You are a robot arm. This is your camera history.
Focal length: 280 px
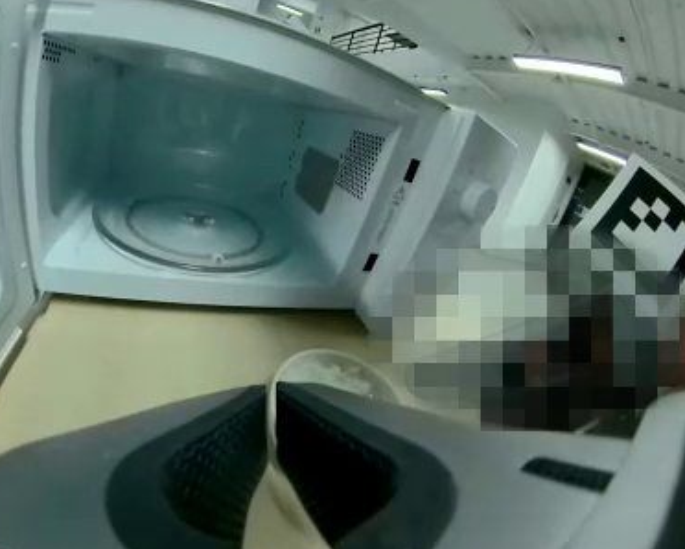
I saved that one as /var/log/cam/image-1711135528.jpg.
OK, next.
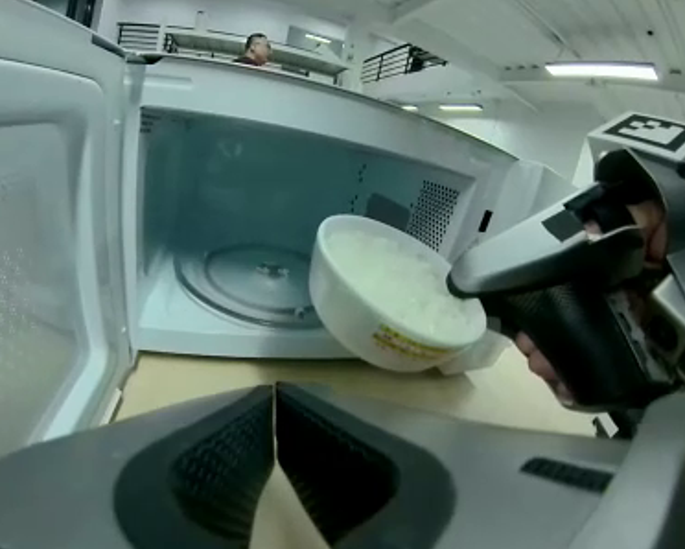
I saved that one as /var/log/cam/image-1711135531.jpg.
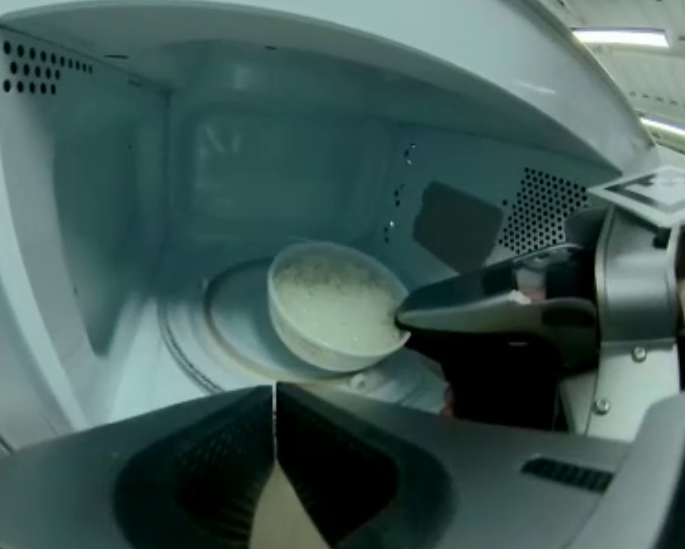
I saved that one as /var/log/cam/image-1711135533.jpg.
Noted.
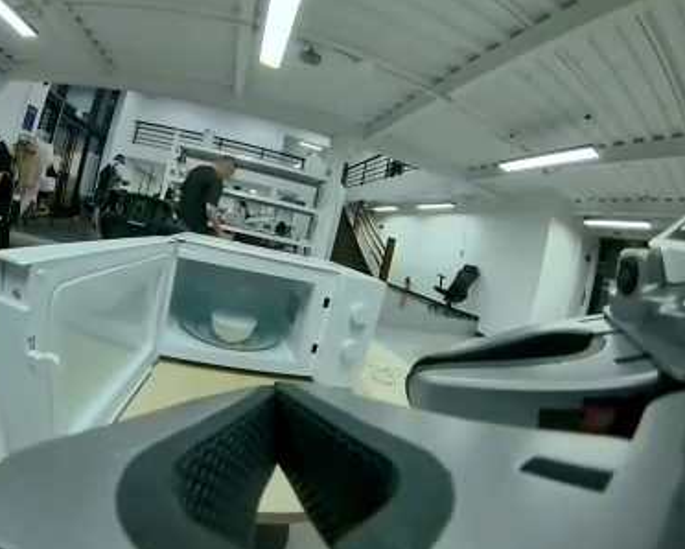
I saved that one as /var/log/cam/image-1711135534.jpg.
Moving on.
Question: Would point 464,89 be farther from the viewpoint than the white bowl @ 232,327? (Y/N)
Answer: Y

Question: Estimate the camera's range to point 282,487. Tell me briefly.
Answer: The photo places point 282,487 at a depth of 31.5 cm.

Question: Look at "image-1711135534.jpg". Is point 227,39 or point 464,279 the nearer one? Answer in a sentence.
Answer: For point 227,39 versus point 464,279, closer to the camera is point 227,39.

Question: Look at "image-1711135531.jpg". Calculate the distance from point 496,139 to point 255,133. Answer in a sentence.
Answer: Point 255,133 lies at a distance from point 496,139 of about 576.4 cm.

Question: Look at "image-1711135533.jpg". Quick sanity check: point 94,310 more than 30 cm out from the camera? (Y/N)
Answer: N

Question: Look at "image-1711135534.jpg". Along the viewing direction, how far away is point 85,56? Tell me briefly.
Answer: The photo places point 85,56 at a depth of 182.0 cm.

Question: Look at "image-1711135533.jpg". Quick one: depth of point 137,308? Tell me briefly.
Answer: Point 137,308 sits 17.6 cm from the camera.

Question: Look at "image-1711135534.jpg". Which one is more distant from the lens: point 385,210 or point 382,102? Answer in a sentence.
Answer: Of point 385,210 and point 382,102, the more remote from the camera is point 385,210.

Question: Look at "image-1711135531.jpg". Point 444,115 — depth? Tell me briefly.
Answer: In camera coordinates, point 444,115 has a depth of 526.3 cm.

